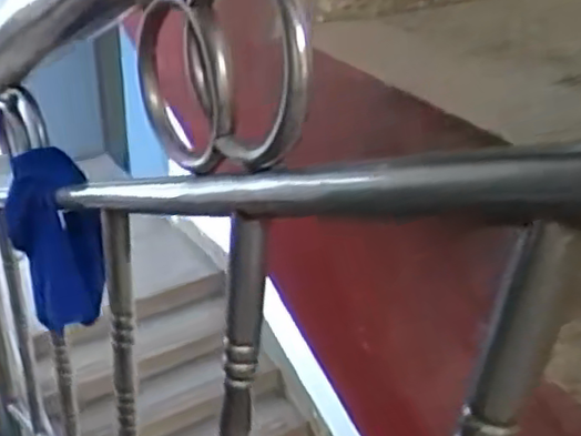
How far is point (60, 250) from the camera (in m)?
0.748
